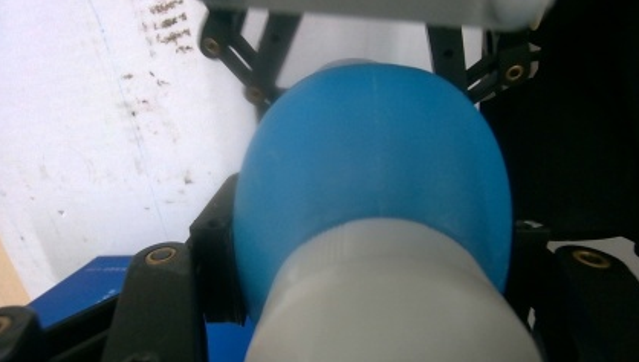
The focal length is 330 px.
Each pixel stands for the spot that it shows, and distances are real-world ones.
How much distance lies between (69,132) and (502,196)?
36.6cm

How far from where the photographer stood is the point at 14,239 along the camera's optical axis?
0.369m

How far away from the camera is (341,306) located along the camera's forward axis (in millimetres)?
54

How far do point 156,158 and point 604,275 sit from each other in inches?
12.68

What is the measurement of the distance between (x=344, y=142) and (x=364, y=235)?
0.081ft

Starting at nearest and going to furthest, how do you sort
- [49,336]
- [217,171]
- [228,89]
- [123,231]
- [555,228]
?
1. [49,336]
2. [228,89]
3. [217,171]
4. [123,231]
5. [555,228]

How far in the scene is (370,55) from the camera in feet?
0.833

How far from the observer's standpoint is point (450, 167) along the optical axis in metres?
0.080

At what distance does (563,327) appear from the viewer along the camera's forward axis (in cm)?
7.5

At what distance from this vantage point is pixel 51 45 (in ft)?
0.933

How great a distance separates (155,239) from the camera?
342 millimetres

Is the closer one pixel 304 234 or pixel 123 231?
pixel 304 234

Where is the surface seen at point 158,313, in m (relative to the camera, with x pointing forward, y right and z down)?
(0.066, -0.032, 0.027)

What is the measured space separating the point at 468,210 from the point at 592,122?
386 mm

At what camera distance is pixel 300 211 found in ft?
0.259

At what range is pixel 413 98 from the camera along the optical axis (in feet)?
0.273

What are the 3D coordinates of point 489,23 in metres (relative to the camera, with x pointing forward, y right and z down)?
(0.094, 0.049, -0.045)

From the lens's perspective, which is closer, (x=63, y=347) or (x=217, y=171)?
(x=63, y=347)

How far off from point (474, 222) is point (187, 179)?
28.3cm

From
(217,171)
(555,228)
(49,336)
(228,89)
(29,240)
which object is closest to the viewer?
(49,336)

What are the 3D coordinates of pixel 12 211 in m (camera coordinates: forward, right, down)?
(0.355, -0.329, 0.033)

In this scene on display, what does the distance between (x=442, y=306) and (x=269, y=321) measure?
0.096ft

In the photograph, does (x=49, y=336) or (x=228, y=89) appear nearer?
(x=49, y=336)
